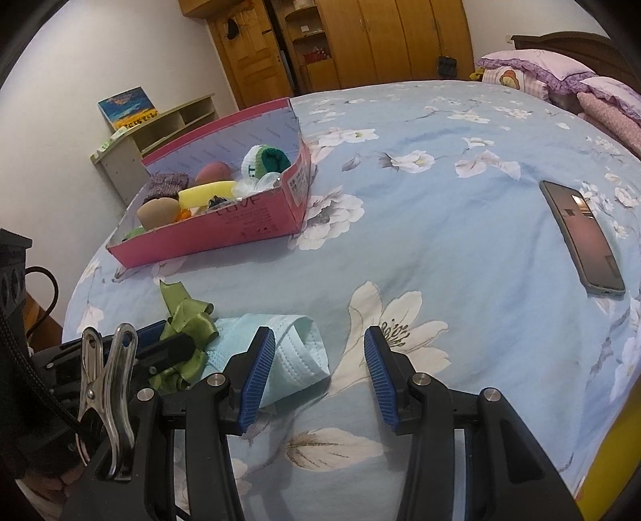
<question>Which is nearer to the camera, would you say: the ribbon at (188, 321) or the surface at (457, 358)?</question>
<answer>The surface at (457, 358).</answer>
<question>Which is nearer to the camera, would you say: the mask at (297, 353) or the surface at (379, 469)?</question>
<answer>The surface at (379, 469).</answer>
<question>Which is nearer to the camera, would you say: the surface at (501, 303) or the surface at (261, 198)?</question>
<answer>The surface at (501, 303).</answer>
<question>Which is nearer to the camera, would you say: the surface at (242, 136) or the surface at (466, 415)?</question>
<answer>The surface at (466, 415).</answer>
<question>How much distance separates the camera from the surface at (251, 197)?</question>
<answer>19 cm.</answer>
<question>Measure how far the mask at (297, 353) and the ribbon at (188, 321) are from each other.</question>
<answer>8 cm.</answer>
